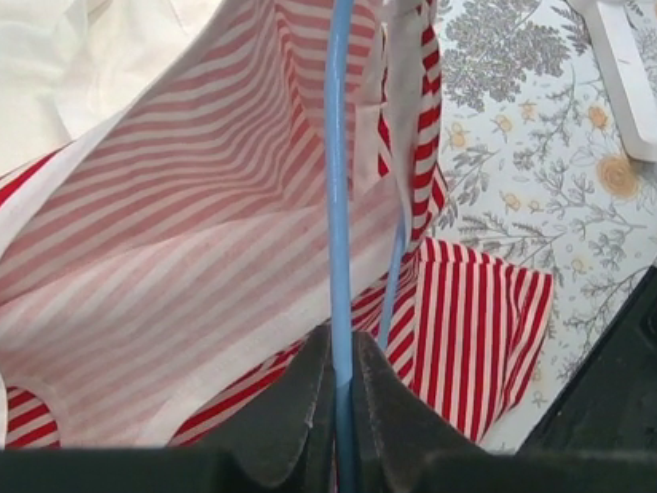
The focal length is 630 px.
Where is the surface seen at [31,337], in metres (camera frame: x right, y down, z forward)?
(-0.115, 0.035, 0.243)

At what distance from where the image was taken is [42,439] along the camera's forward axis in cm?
26.3

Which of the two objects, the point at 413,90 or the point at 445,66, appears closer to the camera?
the point at 413,90

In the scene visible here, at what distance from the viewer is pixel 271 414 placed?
0.300 feet

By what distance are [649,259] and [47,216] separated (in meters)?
0.435

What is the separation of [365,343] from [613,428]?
0.363m

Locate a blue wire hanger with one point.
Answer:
(340, 136)

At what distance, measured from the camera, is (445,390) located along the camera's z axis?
1.232ft

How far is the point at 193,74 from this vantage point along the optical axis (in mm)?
208

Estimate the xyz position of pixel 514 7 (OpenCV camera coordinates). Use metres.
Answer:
(0.164, -0.210, 0.549)

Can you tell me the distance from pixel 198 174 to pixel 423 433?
0.175 meters

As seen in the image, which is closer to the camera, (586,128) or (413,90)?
(413,90)

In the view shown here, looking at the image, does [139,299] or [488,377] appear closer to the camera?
[139,299]

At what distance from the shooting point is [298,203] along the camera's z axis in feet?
0.816

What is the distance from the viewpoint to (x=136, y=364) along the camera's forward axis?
0.848 ft

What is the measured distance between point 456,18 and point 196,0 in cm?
24.0

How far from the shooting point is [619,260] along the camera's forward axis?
0.472m

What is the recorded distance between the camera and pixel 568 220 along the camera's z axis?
475 millimetres
